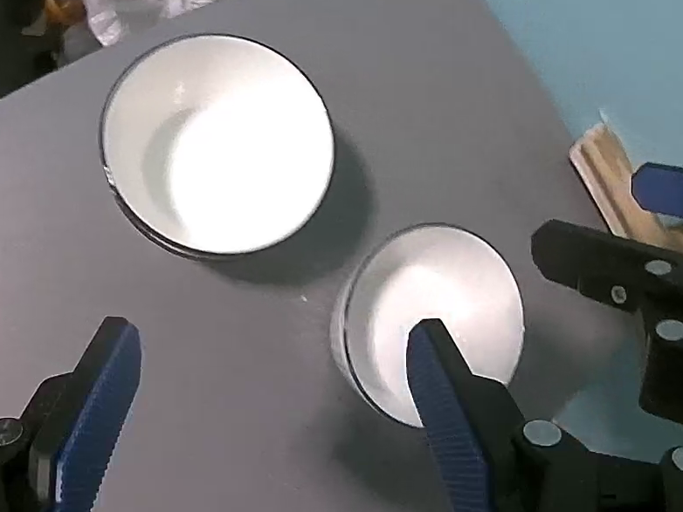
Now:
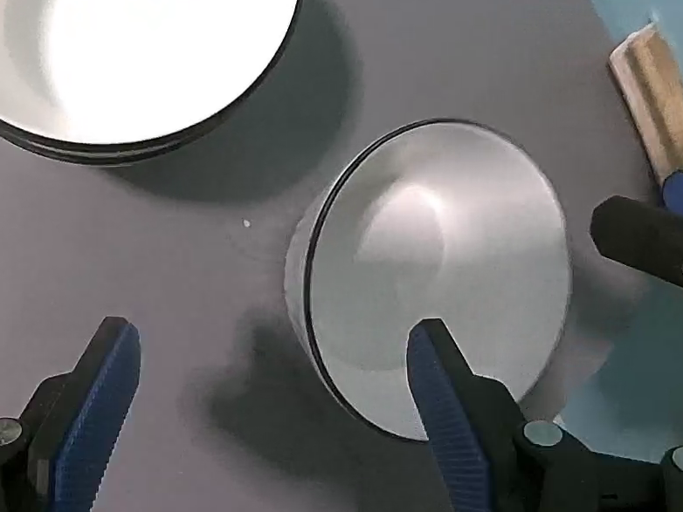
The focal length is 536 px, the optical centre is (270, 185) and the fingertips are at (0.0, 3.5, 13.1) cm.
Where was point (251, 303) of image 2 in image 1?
[308, 354]
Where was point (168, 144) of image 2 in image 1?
[249, 253]
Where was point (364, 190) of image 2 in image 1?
[381, 272]
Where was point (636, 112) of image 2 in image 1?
[593, 193]
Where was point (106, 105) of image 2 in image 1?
[209, 223]
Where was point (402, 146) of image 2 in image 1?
[403, 243]
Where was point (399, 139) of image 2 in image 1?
[404, 236]
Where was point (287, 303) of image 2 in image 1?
[333, 350]
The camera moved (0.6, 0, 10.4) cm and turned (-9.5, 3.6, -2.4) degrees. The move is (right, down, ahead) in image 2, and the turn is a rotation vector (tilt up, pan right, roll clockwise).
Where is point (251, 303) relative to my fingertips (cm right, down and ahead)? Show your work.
Match in image 1: (308, 354)
Lens distortion: too large to triangulate
Depth by eye ≈ 19.5 cm
Right of the camera = (x − centre x) × depth / focal length = (251 − 270) × 19.5 / 536 = -0.7 cm
Down from the camera = (y − centre y) × depth / focal length = (303 − 185) × 19.5 / 536 = 4.3 cm
Offset = (right, down, depth) − fingertips = (-0.7, 4.3, 19.5) − (0.0, 3.5, 13.1) = (-0.7, 0.8, 6.4) cm
Would closing now pinch that exact spot? no
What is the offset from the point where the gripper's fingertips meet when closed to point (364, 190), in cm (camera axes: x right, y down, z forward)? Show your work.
Match in image 1: (381, 272)
Lens distortion: small
With the camera's turn undone = (381, 272) rotated by (9.5, -3.6, 2.4) degrees = (343, 186)
Disparity in x = 343 − 364 = -21 px
Pixels from centre = 343 − 270 = 73 px
Depth = (focal length × move right − pixels from centre × move ahead) / disparity = (536 × 0.6 − 73 × 10.4) / (-21) = (321.6 − 759.2) / (-21) = -437.6 / (-21) = 20.8 cm
Right of the camera = (x − centre x) × depth / focal length = (364 − 270) × 20.8 / 536 = 3.6 cm
Down from the camera = (y − centre y) × depth / focal length = (190 − 185) × 20.8 / 536 = 0.2 cm
Offset = (right, down, depth) − fingertips = (3.6, 0.2, 20.8) − (0.0, 3.5, 13.1) = (3.6, -3.3, 7.7) cm
Would closing now pinch that exact spot? no
